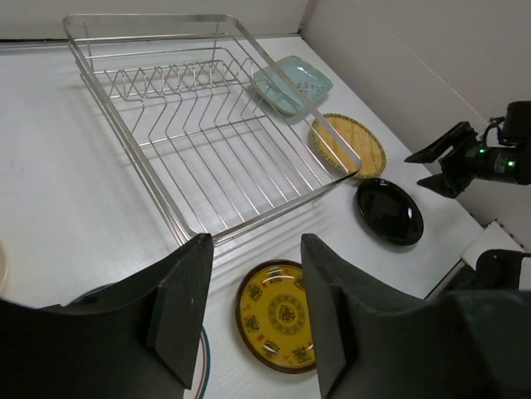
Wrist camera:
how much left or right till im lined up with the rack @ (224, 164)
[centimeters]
6.7 cm left, roughly.
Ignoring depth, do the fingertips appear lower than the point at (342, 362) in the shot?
No.
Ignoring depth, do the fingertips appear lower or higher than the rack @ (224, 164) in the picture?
The fingertips are lower in the picture.
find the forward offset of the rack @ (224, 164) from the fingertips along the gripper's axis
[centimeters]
Around 32.2 cm to go.
